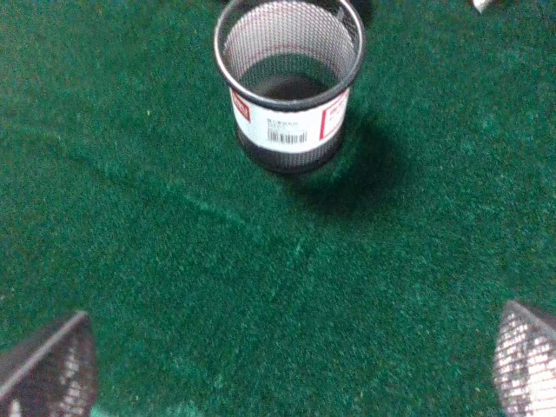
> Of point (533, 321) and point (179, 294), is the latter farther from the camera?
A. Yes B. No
A
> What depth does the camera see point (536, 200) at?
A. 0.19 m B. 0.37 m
B
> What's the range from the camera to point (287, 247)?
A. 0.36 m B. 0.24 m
A
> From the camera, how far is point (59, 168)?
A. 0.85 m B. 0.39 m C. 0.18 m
B
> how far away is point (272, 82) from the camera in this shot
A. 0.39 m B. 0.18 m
A
